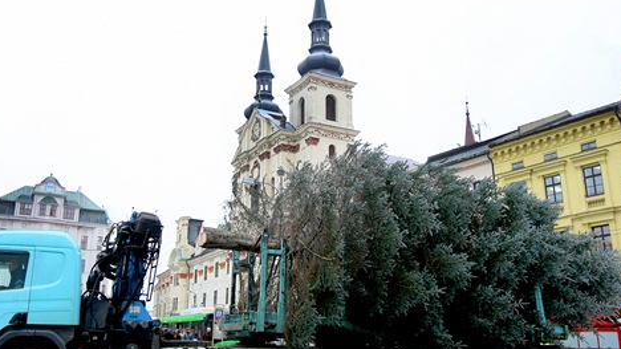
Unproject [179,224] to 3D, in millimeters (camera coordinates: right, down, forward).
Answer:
(-18088, 6968, 75731)

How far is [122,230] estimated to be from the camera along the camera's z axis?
10960 mm

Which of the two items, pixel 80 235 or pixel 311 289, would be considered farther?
pixel 80 235

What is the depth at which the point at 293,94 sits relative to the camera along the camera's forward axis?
5998 centimetres

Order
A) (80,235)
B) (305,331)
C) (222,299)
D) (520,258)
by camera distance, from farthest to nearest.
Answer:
(80,235)
(222,299)
(520,258)
(305,331)

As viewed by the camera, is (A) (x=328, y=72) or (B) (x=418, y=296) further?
(A) (x=328, y=72)

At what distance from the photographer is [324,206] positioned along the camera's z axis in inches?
444

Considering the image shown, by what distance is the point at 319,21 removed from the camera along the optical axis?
200 feet

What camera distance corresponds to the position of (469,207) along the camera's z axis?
12787mm

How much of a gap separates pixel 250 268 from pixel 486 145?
2494cm

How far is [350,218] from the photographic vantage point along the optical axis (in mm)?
11271

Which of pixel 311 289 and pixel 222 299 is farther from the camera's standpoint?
pixel 222 299

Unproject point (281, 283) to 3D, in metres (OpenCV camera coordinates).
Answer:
(-0.57, 2.17, 10.98)

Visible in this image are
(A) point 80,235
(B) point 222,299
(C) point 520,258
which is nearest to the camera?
(C) point 520,258

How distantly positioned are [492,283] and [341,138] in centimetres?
4511

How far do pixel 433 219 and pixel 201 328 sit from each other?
2211 cm

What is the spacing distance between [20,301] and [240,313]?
4.38 m

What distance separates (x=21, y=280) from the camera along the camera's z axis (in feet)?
31.2

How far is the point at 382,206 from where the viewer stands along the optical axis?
11.4 m

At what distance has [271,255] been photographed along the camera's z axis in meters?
11.6

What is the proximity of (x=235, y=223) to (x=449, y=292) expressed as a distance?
496 cm

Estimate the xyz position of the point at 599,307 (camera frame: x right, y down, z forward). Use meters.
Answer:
(6.83, 3.16, 13.56)

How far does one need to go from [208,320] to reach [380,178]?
17532 millimetres
